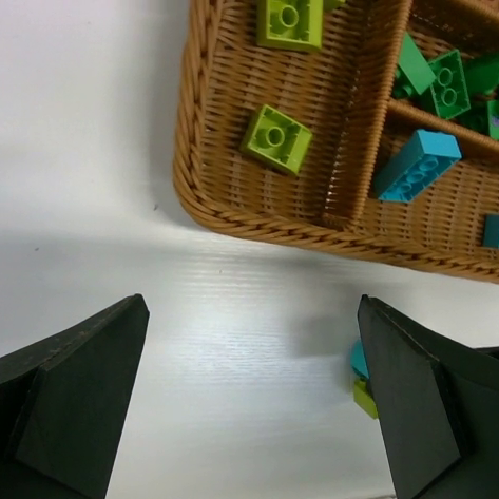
Using clock directions with 12 straight ahead, is the cyan lego at (x=426, y=157) nearer 9 o'clock or 3 o'clock for someone in front of the camera facing it? 9 o'clock
If this photo were mirrored left to right, would the cyan lego at (x=426, y=157) end up on the right half? no
